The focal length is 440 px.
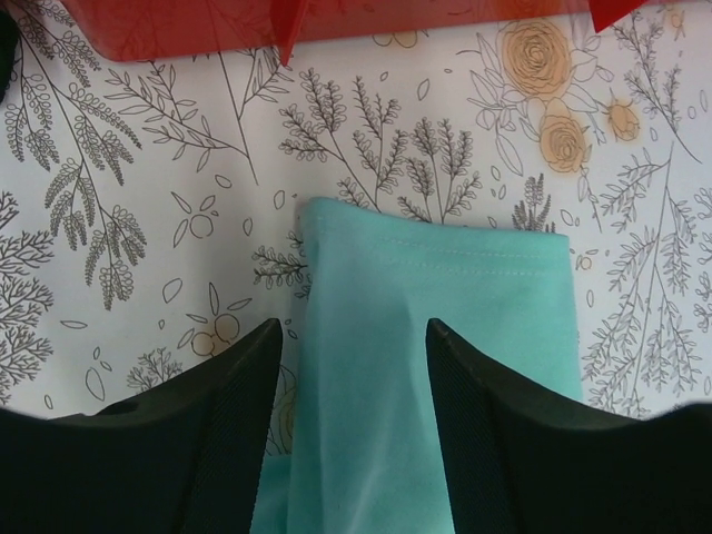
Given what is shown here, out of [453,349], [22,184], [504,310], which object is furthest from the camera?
[504,310]

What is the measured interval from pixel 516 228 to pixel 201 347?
0.453 ft

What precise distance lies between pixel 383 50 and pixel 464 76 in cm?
3.7

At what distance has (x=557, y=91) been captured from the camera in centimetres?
20.0

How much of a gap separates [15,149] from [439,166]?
15.0 cm

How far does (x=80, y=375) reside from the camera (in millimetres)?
141

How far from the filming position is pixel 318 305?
14.2 centimetres

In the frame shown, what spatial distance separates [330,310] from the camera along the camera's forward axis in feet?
0.48

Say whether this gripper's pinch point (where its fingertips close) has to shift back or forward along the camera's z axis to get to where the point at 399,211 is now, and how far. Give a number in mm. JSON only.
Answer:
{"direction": "forward", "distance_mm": 26}

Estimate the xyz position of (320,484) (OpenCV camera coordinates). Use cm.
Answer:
(-1.1, 6.4, 13.1)

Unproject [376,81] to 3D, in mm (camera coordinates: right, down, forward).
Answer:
(8, -76, 174)

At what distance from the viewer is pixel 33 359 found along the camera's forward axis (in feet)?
0.45

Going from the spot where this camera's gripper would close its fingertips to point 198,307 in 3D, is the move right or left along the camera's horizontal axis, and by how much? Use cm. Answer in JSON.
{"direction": "left", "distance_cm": 5.4}

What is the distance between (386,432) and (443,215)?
8.8 centimetres

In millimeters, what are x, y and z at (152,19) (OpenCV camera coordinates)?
(-58, -72, 123)

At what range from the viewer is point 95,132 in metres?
0.14

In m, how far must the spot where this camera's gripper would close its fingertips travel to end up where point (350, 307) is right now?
0.007

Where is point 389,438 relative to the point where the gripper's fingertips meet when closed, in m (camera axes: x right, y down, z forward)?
(0.013, 0.039, 0.002)

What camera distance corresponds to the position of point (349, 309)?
0.492 feet

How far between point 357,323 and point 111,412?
0.09m

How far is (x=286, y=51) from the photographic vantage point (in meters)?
0.14

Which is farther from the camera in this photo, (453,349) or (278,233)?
(278,233)

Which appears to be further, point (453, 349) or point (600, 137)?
point (600, 137)

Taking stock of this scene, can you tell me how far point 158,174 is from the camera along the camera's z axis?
149 mm

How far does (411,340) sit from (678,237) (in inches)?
6.36

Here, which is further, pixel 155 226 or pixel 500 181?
pixel 500 181

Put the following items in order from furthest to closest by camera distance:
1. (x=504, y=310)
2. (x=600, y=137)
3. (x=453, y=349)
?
(x=600, y=137), (x=504, y=310), (x=453, y=349)
